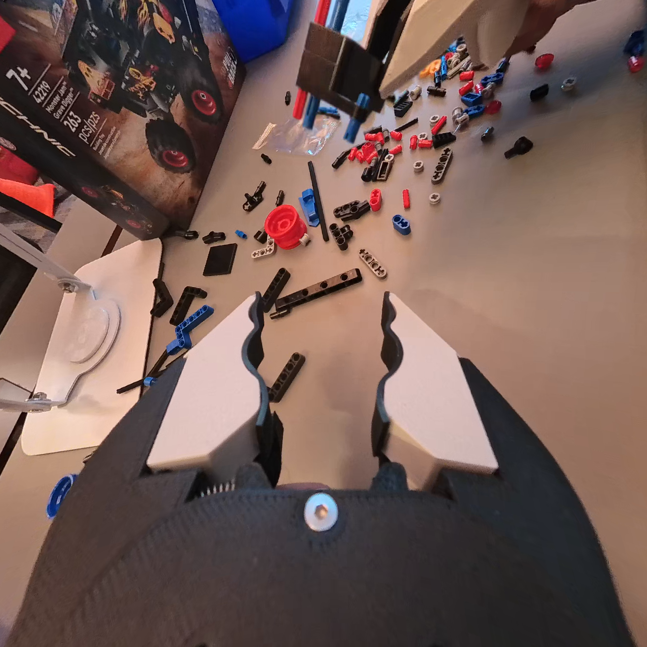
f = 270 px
the spot at column 618, row 425 z distance from camera: 12.4 centimetres
distance the spot at column 440, row 318 to the spot at column 110, row 113: 30.5 centimetres
the spot at column 18, row 91 observed depth: 17.5 centimetres
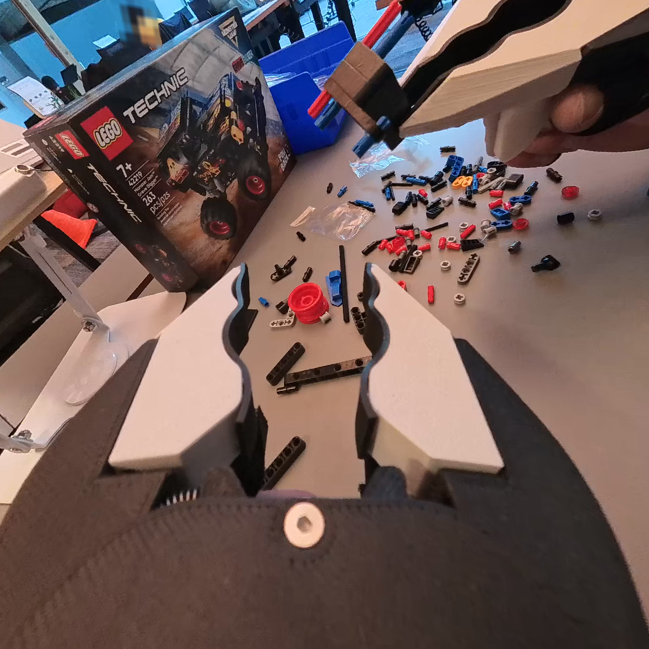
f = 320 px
the spot at column 645, row 443 z distance from camera: 16.3 centimetres
distance the spot at column 195, row 194 to the spot at column 645, row 443: 37.1 centimetres
the spot at column 248, row 406 observed depth: 7.3 centimetres
